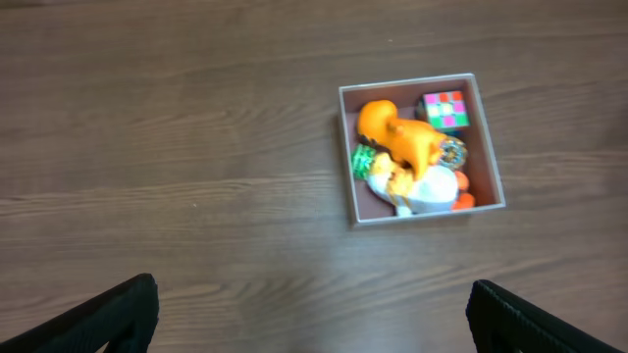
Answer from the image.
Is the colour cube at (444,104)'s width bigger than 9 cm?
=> No
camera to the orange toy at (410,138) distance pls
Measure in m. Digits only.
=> 0.436
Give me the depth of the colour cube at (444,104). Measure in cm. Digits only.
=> 47.2
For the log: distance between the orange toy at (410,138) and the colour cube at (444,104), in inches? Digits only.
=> 3.6
